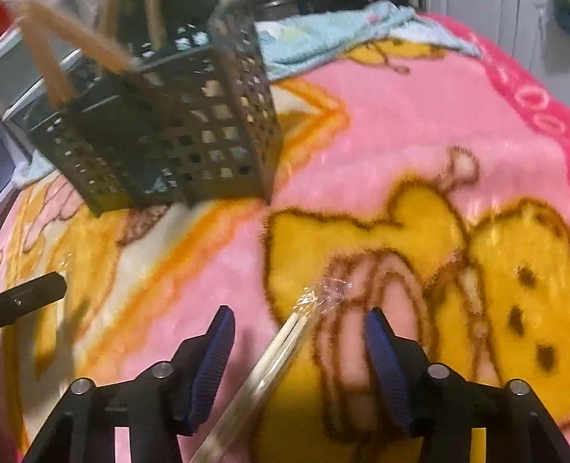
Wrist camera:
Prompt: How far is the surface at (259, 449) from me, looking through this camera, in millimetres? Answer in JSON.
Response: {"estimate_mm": 105}

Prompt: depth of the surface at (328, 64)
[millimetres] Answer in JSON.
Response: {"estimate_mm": 293}

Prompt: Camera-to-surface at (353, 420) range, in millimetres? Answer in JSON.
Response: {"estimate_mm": 105}

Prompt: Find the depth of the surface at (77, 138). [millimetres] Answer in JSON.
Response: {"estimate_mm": 156}

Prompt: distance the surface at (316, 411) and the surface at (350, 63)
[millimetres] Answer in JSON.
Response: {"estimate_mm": 327}

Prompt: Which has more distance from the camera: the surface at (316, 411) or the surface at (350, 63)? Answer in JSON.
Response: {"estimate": "surface at (350, 63)"}

